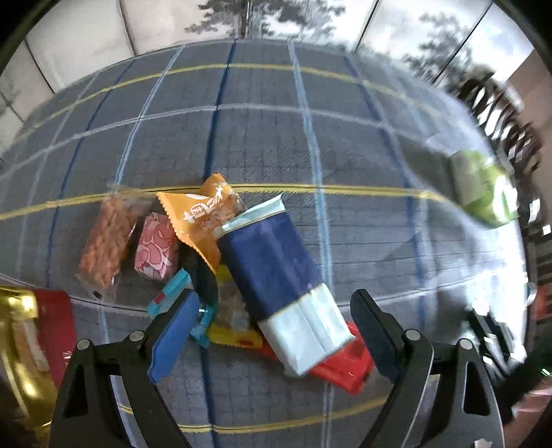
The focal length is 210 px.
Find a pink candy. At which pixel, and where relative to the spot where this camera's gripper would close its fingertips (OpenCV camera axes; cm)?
(155, 251), offset (-8.9, -2.2, 0.9)

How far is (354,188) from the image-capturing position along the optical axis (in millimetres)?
200

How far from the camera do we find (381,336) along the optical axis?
0.230ft

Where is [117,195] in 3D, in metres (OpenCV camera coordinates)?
(-0.161, -0.040, 0.172)

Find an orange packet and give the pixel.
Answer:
[204,214]

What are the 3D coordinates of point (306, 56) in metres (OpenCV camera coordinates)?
(0.055, -0.312, 0.271)

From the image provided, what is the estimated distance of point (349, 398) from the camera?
5.68 inches

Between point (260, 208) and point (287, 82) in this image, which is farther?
point (287, 82)

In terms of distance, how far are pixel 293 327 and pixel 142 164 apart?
20.9cm

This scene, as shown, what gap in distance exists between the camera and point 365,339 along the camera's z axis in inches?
3.23

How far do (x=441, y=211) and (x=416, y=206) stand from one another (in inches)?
1.64

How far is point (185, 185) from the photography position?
0.595ft

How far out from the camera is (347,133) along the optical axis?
0.727 ft

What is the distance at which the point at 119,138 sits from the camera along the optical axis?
190 millimetres

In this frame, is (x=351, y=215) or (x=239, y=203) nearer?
(x=239, y=203)

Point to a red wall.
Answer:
(55,331)

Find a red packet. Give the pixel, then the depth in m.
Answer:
[341, 365], 0.141 m

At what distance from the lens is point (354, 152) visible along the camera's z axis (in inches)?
8.41

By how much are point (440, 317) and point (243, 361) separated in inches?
8.36

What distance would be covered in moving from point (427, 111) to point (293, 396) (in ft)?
1.600

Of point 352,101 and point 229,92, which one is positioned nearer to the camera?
point 229,92
